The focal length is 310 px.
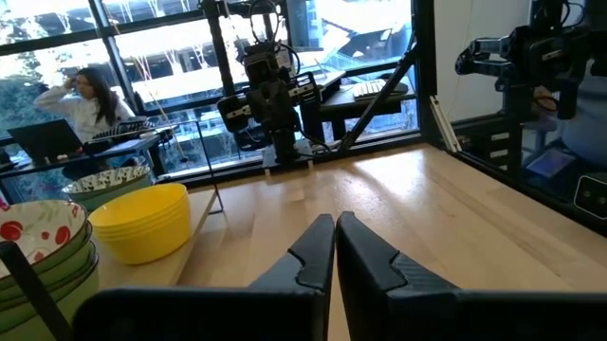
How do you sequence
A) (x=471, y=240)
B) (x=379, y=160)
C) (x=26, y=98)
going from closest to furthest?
(x=471, y=240) → (x=379, y=160) → (x=26, y=98)

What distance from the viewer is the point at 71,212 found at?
0.280 meters

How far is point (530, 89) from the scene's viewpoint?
0.743 meters

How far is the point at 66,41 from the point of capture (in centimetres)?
273.0

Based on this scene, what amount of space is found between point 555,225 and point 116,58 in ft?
11.177

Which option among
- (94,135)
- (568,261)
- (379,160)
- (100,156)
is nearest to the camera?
(568,261)

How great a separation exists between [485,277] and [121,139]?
2253 millimetres

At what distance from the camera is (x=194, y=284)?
0.395m

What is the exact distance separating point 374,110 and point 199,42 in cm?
267.1

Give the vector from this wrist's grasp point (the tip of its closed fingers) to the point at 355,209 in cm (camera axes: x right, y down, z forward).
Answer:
(7.1, 4.1, 40.0)

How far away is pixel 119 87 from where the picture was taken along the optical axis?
2899 mm

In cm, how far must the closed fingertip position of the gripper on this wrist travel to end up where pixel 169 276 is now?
31.0

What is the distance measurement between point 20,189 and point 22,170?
58.64 inches

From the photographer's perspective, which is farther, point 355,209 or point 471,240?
point 355,209

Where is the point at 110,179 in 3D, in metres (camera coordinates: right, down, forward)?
(-0.320, 0.009, 0.498)

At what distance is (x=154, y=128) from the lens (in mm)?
2216

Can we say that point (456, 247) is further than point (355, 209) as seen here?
No

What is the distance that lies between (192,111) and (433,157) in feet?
9.249

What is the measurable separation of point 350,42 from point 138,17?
1.956 meters

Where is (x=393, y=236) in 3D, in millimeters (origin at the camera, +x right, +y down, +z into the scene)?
(119, 86, 422)

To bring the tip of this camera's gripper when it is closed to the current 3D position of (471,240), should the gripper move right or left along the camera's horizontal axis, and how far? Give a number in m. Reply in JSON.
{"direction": "right", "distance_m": 0.198}

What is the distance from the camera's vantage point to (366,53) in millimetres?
2990

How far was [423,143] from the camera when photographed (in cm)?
76.2

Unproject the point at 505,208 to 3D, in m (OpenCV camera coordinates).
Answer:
(0.285, 0.050, 0.435)

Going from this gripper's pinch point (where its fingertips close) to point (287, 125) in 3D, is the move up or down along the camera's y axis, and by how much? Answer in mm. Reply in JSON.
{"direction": "up", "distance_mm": 131}

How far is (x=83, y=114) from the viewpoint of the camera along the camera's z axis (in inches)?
91.48

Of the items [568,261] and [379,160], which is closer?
[568,261]
